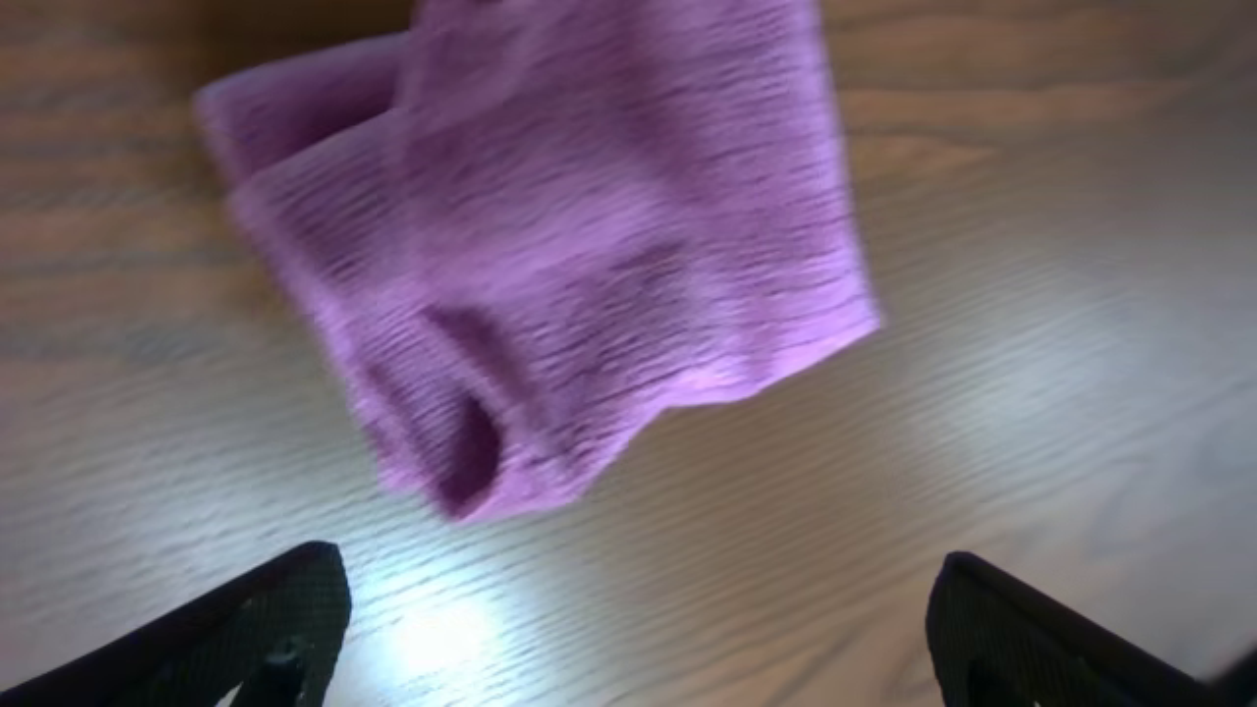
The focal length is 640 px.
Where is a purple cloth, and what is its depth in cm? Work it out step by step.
Pixel: (543, 199)
Edge pixels: (310, 323), (835, 122)
Apparent size = √((835 − 310)² + (323 − 122)²) = 562 px
Actual size ≈ 13.1 cm
Depth = focal length × actual size ÷ apparent size = 640 × 13.1 ÷ 562 = 14.9 cm
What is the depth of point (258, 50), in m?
0.144
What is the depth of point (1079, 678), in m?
0.064
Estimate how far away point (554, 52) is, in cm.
13.8
